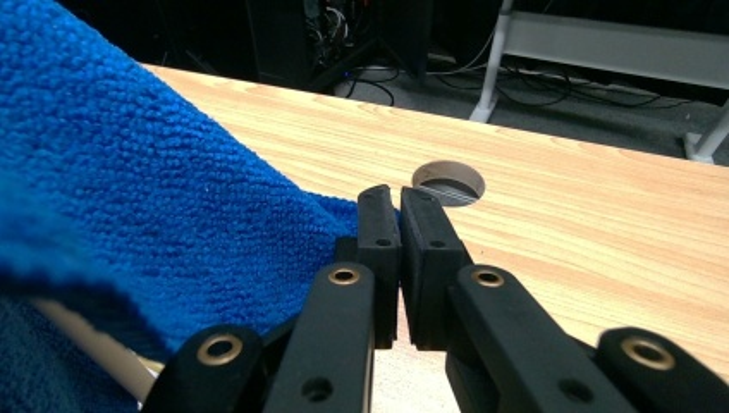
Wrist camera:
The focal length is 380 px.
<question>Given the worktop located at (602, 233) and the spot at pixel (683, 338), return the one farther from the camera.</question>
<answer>the worktop located at (602, 233)</answer>
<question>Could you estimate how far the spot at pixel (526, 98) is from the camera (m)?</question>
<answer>about 1.601 meters</answer>
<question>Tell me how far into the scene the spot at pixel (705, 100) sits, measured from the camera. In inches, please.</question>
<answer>about 59.5 inches</answer>
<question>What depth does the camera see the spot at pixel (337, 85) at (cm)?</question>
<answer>about 173.7 centimeters</answer>
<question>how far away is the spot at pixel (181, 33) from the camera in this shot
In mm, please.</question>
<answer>about 1298 millimeters</answer>
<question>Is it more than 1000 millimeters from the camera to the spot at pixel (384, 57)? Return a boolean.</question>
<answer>true</answer>
